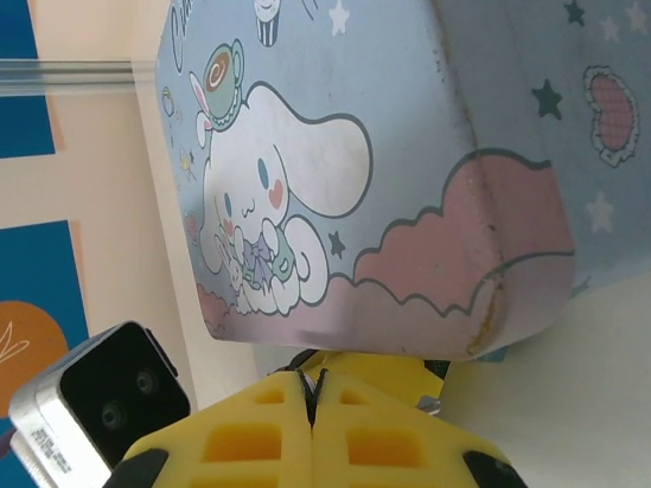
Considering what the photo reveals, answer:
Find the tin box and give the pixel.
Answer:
(407, 124)

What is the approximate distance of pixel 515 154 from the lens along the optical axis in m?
0.07

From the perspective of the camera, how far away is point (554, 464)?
15.1 cm

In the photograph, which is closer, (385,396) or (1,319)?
(385,396)

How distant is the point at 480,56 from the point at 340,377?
0.06 m

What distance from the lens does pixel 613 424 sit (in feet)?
0.43

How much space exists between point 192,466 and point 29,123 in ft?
2.64

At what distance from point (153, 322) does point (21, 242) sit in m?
0.23

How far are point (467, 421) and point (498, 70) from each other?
0.490 feet

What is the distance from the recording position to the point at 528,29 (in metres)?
0.07

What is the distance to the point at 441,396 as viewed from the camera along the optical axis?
194 mm

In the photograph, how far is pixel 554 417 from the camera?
14.8cm

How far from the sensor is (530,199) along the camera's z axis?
0.07 metres

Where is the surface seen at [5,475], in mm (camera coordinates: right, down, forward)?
(-438, 318, 622)

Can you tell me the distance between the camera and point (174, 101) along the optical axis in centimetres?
18.6

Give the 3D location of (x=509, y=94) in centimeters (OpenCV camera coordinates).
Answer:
(2.8, -2.3, 7.1)

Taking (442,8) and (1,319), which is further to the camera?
(1,319)

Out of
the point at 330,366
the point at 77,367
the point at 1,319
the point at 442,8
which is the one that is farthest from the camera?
the point at 1,319
